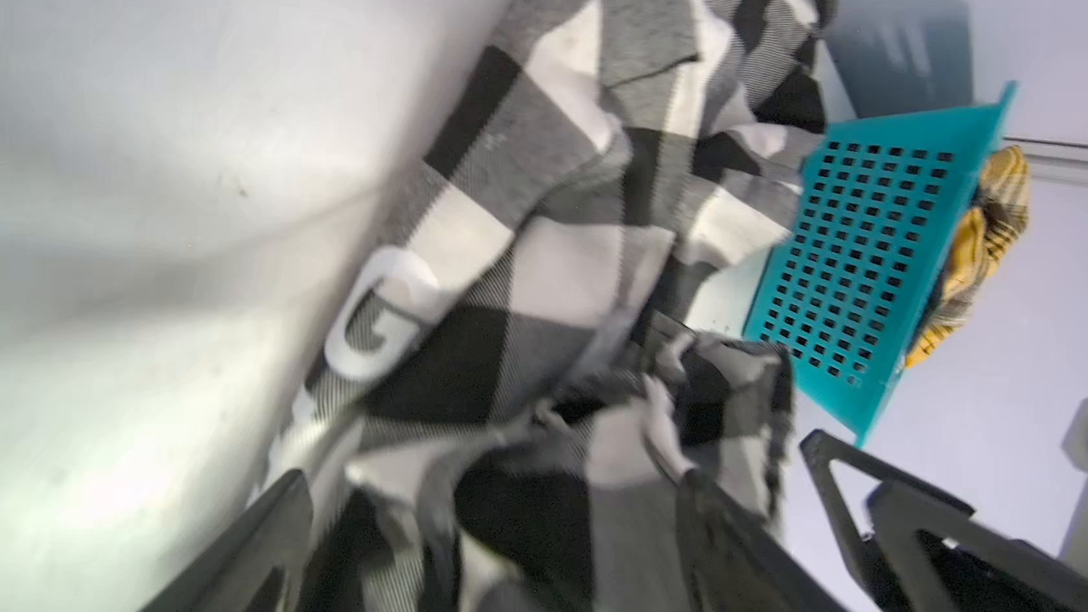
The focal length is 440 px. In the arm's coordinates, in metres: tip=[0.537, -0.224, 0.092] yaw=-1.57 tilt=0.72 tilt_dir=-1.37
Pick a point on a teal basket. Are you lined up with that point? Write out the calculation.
Teal basket: at (893, 172)
Going straight down, the gripper lands at: (389, 390)
Gap right in the picture ~ 0.371 m
Gap up in the picture ~ 0.024 m
Picture right, in the arm's axes = (cos(yaw), sin(yaw)) = (cos(-1.57), sin(-1.57)) = (0.001, -1.000)
Picture up, in the arm's axes = (-sin(yaw), cos(yaw)) = (1.000, 0.001)
Move = gap right * picture right + gap up * picture up = 0.371 * (0.001, -1.000) + 0.024 * (1.000, 0.001) = (0.024, -0.371) m
Goal = tip + move = (0.537, -0.224) + (0.024, -0.371) = (0.561, -0.595) m
Distance to move = sqrt(0.024**2 + (-0.371)**2) = 0.372 m
Lined up (within 0.02 m)? 0.372 >= 0.02, so no
